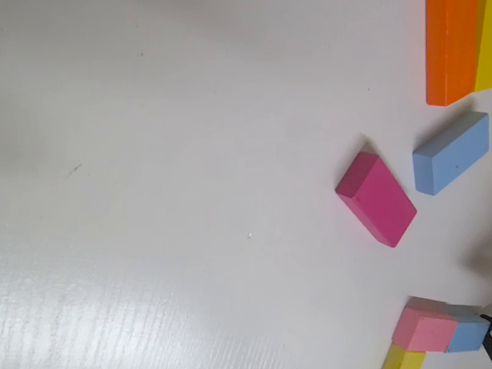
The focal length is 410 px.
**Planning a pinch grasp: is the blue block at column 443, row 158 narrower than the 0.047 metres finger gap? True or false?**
true

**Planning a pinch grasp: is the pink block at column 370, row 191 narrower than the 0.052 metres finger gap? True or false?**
true

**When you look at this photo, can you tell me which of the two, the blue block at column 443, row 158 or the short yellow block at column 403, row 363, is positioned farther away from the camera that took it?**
the short yellow block

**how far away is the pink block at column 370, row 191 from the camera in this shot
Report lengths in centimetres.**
24.2 centimetres

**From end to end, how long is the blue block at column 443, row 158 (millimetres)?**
65 millimetres

